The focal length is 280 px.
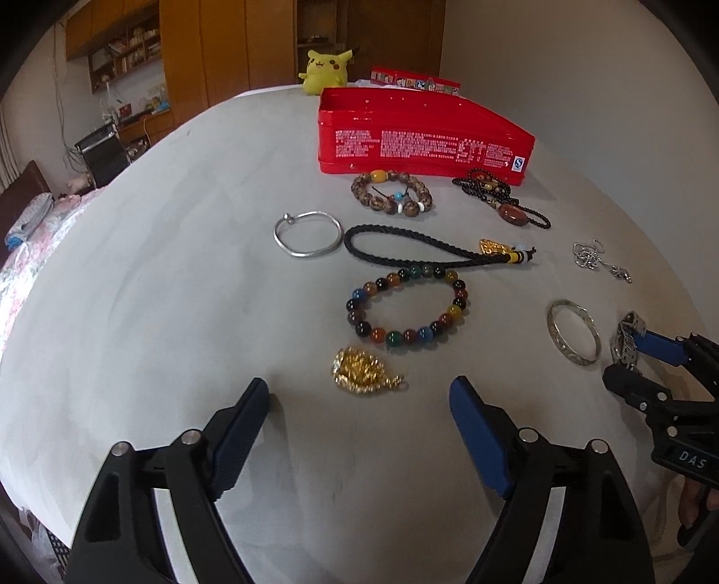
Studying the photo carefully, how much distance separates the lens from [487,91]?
1320mm

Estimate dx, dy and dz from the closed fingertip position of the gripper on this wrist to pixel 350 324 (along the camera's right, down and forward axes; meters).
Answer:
(-0.004, -0.025, 0.009)

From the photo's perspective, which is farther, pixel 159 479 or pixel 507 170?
pixel 507 170

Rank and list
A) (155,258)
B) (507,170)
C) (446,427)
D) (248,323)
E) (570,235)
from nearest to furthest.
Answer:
(446,427) < (248,323) < (155,258) < (570,235) < (507,170)

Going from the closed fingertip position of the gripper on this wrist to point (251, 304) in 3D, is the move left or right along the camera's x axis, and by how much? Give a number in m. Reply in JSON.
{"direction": "left", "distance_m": 0.060}

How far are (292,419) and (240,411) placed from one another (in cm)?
3.0

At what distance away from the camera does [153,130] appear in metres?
1.520

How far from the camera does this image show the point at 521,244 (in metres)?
0.187

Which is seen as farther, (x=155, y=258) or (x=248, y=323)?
(x=155, y=258)

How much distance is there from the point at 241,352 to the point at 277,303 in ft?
0.113

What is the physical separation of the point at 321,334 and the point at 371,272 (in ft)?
0.169

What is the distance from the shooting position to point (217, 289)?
0.151m

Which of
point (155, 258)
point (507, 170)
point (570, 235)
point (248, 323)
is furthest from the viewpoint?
point (507, 170)

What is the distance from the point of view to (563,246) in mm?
200

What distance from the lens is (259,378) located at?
0.109m

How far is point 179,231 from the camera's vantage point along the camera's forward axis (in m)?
0.190

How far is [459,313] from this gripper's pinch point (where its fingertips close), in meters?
0.062

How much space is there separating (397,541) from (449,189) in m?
0.272

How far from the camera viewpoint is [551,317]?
0.480ft

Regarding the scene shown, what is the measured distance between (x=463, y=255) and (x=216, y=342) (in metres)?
0.162

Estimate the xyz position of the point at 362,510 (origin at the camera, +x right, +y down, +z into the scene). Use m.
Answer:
(0.001, 0.079, 0.086)

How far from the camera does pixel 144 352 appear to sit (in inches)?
4.76

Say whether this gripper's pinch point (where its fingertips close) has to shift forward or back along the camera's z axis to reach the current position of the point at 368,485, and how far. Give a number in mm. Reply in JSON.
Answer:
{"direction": "back", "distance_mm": 38}

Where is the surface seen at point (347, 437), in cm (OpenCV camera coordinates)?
(-0.5, 5.4, 10.5)

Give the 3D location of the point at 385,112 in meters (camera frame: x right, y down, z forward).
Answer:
(0.024, -0.178, 0.208)

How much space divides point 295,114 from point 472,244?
466mm
